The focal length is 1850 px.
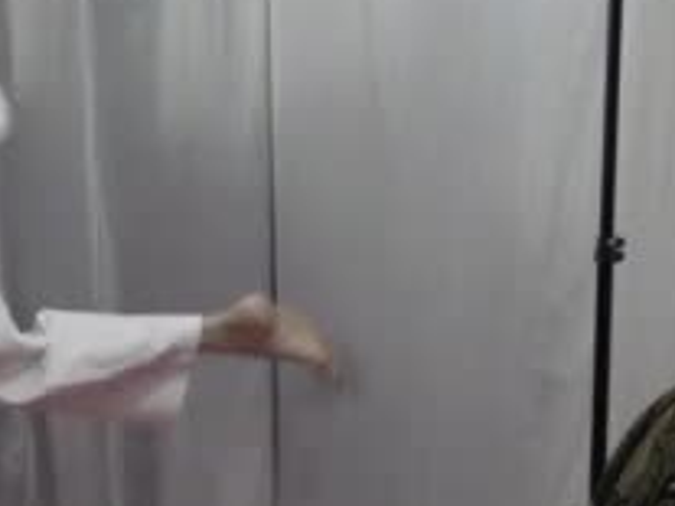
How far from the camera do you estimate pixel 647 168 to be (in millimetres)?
2523

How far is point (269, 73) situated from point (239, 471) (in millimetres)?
739

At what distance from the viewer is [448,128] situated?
294 centimetres

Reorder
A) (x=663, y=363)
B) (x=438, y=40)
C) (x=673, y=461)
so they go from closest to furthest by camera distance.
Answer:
(x=673, y=461) → (x=663, y=363) → (x=438, y=40)

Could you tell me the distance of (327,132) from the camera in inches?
128

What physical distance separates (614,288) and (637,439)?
50cm

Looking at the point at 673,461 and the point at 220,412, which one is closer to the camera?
the point at 673,461

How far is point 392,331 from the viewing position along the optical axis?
3083 mm

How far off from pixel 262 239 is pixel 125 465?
485 mm

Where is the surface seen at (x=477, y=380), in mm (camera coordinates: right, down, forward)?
(212, 195, 2860)

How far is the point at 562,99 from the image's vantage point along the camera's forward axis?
2.66 m

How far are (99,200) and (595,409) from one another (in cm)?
118

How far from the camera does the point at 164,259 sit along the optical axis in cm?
336

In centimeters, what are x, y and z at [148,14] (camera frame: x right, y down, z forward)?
(-34, -42, 329)

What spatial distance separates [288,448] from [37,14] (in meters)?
0.92

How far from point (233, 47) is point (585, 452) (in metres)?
1.10

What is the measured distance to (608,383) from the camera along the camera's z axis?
2474 millimetres

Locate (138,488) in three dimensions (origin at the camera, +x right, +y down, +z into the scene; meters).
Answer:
(-0.37, 0.43, 3.39)

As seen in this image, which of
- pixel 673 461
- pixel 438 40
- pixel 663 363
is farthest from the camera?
pixel 438 40

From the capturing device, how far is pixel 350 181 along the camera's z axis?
3189 millimetres

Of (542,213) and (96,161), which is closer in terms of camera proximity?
(542,213)

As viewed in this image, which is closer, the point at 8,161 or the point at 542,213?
the point at 542,213

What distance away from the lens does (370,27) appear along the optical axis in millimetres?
3120
